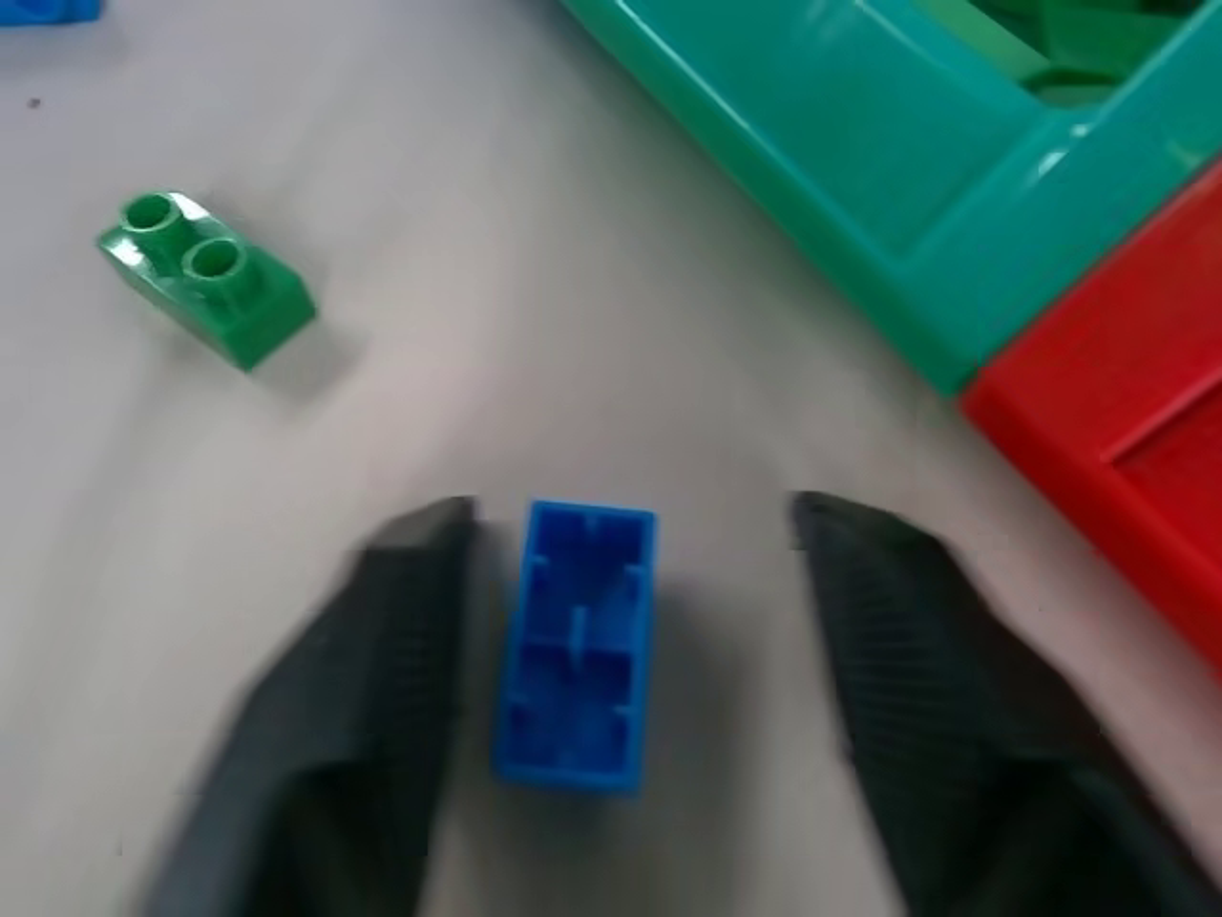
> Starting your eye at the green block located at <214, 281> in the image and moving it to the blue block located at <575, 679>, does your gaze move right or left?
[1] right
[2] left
[1]
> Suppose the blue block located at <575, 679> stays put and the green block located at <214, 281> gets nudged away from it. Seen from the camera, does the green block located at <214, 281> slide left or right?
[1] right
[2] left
[2]
